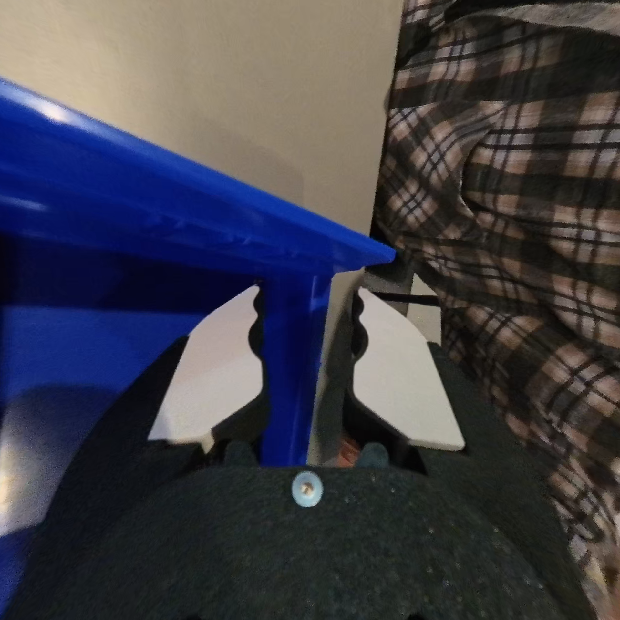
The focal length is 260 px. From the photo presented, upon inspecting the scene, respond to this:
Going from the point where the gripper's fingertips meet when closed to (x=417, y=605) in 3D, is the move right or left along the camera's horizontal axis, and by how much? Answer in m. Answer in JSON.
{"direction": "right", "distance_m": 0.016}

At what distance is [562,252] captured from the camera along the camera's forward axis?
0.659 feet

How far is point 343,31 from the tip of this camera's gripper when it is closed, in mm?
227

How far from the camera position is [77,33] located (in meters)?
0.11

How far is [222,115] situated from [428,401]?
7.37 inches

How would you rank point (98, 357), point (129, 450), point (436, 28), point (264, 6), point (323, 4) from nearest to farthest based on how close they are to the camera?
point (129, 450)
point (98, 357)
point (264, 6)
point (323, 4)
point (436, 28)

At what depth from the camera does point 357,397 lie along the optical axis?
7.2 centimetres

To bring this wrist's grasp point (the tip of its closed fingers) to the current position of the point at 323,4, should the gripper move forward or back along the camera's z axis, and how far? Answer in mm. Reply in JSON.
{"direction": "forward", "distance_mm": 51}

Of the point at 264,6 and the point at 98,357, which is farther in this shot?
the point at 264,6

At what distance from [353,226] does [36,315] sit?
224mm

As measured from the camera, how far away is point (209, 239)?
0.323ft

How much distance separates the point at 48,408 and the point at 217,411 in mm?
113

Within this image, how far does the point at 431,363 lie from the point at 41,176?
0.368ft

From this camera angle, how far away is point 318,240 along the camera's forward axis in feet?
0.30

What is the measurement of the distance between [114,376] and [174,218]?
104mm

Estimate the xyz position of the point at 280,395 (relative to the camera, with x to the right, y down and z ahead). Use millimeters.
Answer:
(-20, 58, 176)

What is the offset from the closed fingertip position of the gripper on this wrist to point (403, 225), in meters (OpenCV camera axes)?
(0.109, -0.088, 0.159)

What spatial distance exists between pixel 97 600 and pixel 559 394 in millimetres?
292

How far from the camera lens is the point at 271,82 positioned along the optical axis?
17.5cm

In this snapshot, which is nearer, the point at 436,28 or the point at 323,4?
the point at 323,4

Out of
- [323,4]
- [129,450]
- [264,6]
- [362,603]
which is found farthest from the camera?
[323,4]

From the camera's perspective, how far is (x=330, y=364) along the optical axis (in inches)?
9.83

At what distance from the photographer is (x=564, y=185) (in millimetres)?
187

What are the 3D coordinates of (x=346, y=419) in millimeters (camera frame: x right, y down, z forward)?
(11, 32, 77)

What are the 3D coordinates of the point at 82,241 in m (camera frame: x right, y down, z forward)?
(-0.103, -0.031, 0.117)

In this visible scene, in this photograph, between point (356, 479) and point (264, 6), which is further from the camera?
point (264, 6)

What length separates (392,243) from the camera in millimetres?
329
